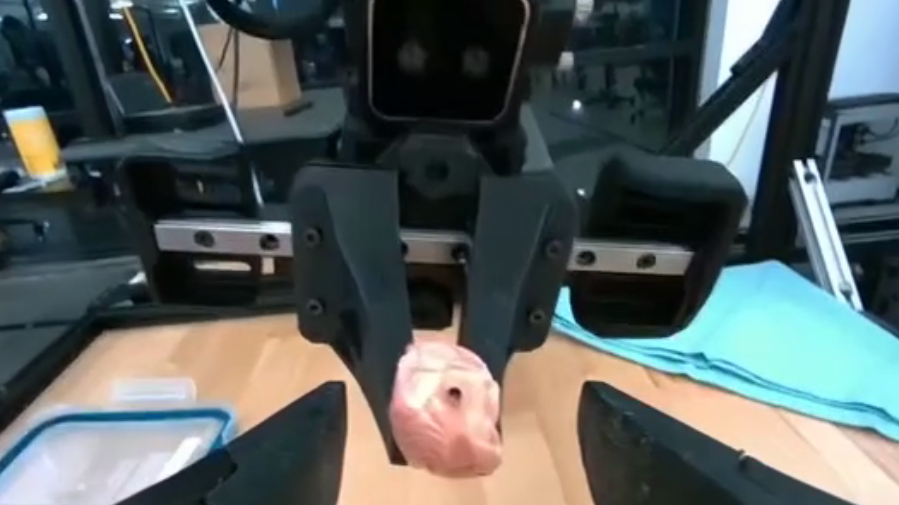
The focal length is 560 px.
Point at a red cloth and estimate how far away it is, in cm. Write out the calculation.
Pixel: (442, 413)
Endpoints: (446, 341), (446, 476)
Size in pixels = 476 − 341 = 135 px
Actual size ≈ 2.7 cm
Distance = focal length × actual size ÷ size in pixels = 560 × 2.7 ÷ 135 = 11.2 cm
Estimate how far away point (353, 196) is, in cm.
15.2
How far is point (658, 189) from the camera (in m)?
0.166
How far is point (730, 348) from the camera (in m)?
0.435
